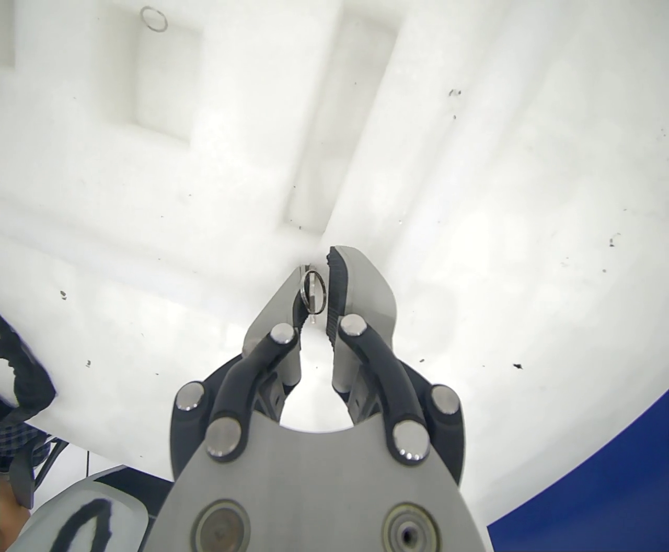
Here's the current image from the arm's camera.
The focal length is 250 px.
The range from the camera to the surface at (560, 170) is 0.136 meters.
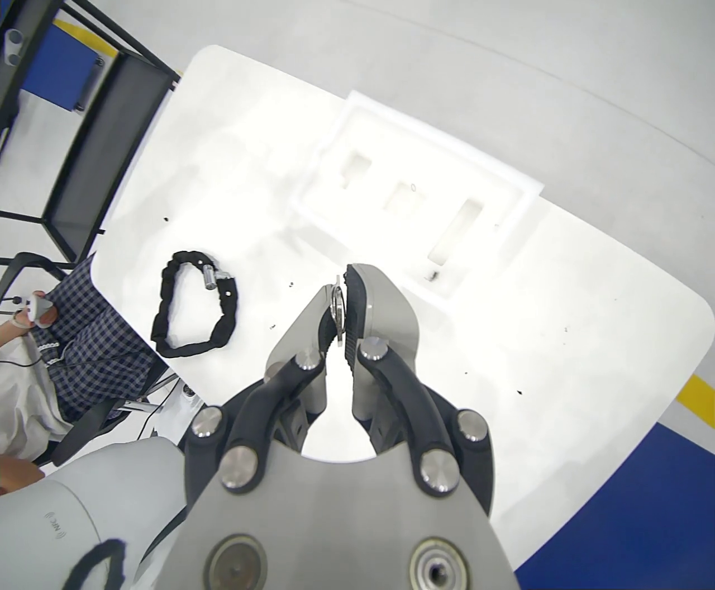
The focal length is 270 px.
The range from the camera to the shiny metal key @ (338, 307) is 0.108 meters.
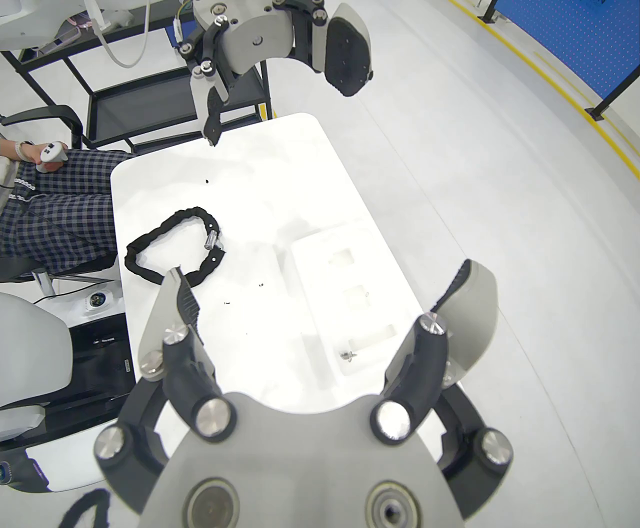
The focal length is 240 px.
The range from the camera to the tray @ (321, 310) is 0.517 meters.
